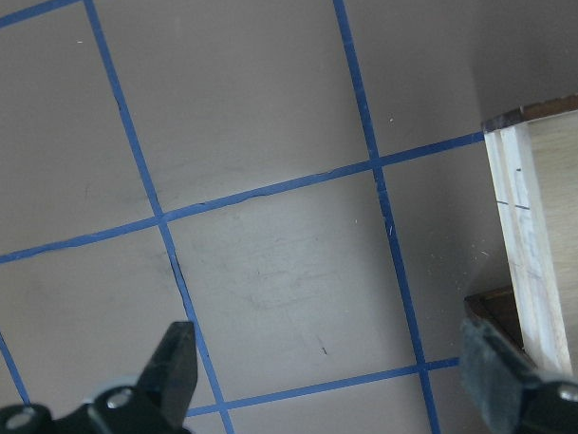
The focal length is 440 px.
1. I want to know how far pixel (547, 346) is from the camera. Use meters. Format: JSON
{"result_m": 0.306}
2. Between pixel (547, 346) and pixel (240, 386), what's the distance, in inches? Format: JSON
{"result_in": 13.2}
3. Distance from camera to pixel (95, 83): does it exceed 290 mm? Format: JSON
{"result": true}
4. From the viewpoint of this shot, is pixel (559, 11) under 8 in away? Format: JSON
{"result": false}
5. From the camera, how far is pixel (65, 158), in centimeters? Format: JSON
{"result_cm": 48.0}
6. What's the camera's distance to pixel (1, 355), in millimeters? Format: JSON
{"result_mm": 538}
